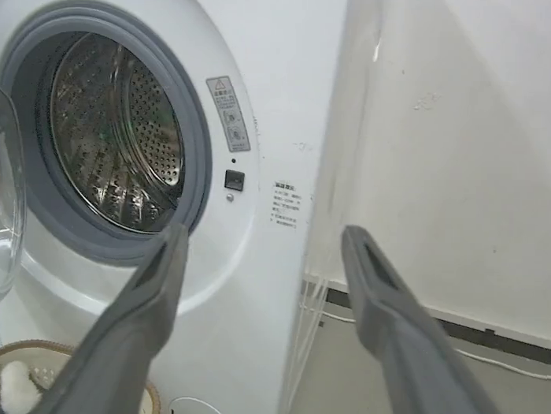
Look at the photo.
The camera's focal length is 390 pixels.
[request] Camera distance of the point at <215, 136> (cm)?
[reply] 42.8 cm.
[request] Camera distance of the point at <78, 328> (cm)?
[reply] 58.1 cm.
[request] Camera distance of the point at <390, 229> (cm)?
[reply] 93.0 cm.
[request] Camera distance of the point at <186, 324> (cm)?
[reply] 50.5 cm.
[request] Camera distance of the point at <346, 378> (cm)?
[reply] 81.8 cm.
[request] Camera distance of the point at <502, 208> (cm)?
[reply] 84.6 cm.
